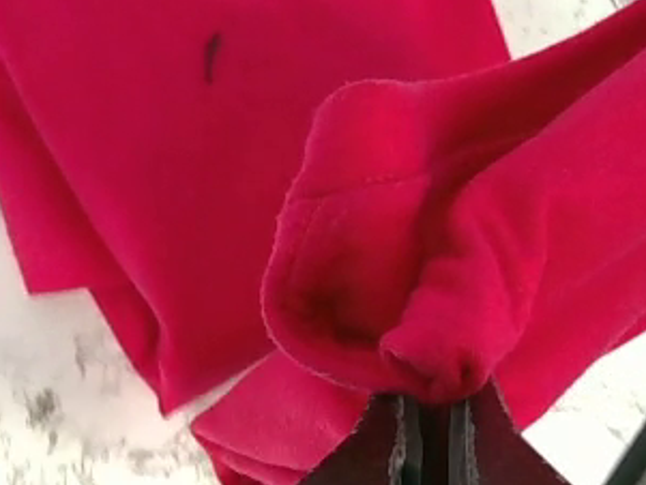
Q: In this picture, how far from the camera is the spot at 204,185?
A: Looks like 12.0 inches.
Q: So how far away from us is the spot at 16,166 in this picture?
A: Its depth is about 11.4 inches.
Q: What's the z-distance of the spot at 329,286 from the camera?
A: 5.3 inches or so.
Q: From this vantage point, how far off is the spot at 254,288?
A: The depth is 12.2 inches.
